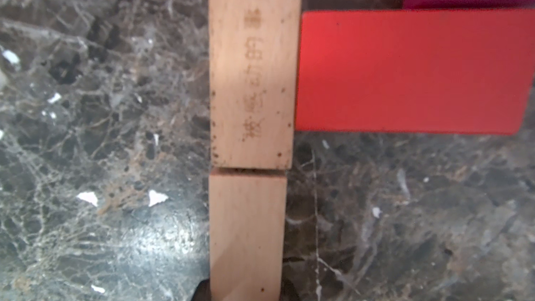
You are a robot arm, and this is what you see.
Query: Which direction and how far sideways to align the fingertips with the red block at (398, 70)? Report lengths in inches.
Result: right: 1.6
